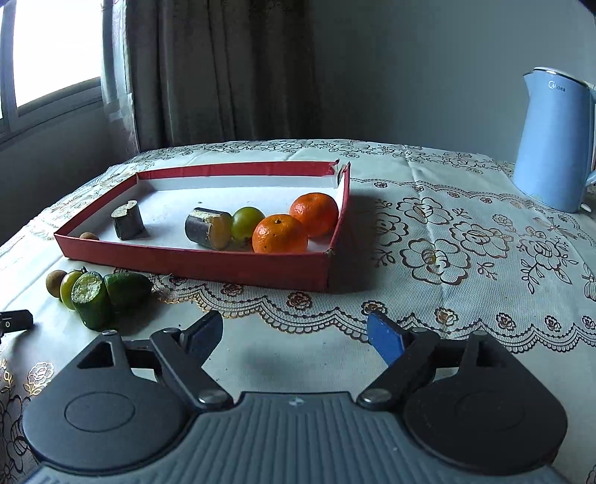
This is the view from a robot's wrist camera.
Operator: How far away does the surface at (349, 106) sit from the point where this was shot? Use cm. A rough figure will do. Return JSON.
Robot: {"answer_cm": 112}
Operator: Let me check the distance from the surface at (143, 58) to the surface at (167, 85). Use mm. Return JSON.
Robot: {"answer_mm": 123}
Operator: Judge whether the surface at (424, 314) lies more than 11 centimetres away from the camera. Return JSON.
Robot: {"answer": true}
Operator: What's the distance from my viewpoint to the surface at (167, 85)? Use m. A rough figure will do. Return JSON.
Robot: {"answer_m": 0.65}
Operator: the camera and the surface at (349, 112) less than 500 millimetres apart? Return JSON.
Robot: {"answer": false}
